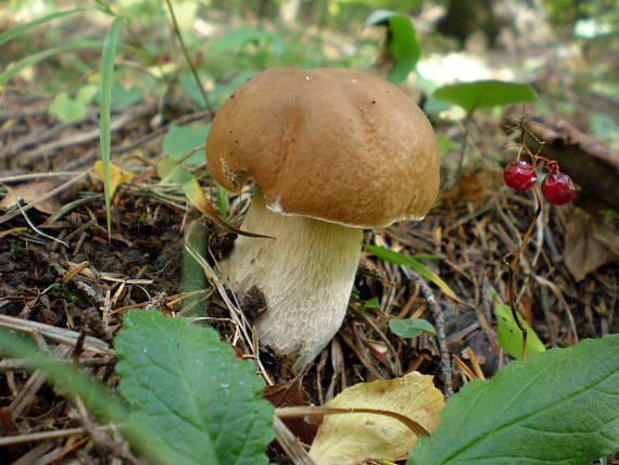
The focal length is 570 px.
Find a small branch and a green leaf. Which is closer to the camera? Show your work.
Small branch: pixel (439, 330), depth ≈ 23.7 cm
Green leaf: pixel (108, 105), depth ≈ 20.3 cm
Depths: 20.3 < 23.7
Closer to the camera: green leaf
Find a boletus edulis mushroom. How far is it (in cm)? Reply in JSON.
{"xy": [317, 189], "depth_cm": 18.1}
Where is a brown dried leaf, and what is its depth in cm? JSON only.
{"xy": [588, 241], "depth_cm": 27.7}
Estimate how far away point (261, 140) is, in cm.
18.6
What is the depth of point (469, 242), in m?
0.297
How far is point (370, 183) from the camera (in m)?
0.183
